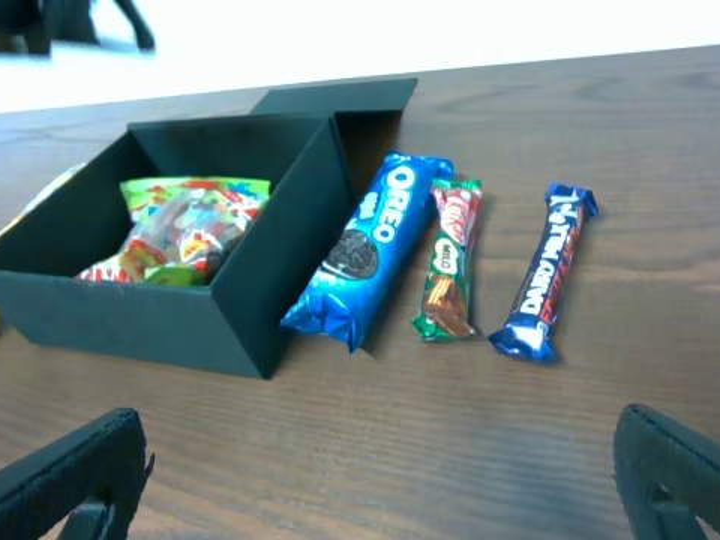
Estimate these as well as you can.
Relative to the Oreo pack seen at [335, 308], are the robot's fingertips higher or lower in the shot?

lower

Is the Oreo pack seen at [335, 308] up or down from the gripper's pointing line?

down

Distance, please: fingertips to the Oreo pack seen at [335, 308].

18.0 centimeters

